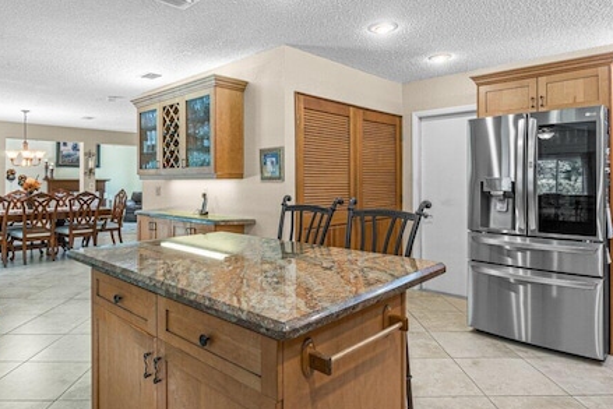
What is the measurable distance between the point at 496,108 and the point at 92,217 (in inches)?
229

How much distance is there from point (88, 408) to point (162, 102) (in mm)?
3168

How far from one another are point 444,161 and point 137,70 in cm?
348

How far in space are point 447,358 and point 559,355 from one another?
2.71ft

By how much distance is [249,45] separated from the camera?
3.53m

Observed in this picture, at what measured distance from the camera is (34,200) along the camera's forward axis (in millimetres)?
5990

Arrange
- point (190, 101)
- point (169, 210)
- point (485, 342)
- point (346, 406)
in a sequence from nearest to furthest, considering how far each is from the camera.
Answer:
point (346, 406), point (485, 342), point (190, 101), point (169, 210)

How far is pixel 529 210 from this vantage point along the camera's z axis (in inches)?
121

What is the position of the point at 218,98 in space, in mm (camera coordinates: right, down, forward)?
(-813, -986, 3745)

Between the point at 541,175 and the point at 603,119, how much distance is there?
0.52m

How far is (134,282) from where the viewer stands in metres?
1.40

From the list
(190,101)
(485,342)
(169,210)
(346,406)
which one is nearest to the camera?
(346,406)

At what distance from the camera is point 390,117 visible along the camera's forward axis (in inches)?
185

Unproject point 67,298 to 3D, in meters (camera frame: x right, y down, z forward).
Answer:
(-2.48, 0.96, 4.31)

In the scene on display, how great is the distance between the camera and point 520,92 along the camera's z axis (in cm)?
329

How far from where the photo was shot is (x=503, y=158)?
318cm

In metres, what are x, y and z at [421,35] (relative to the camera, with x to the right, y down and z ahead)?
(0.92, -1.36, 3.26)

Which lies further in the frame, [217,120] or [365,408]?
[217,120]

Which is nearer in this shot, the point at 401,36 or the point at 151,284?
the point at 151,284

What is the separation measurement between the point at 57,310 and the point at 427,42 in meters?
4.13

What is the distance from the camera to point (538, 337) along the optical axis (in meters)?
3.11

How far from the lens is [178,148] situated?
4.34 meters

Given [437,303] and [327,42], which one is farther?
[437,303]
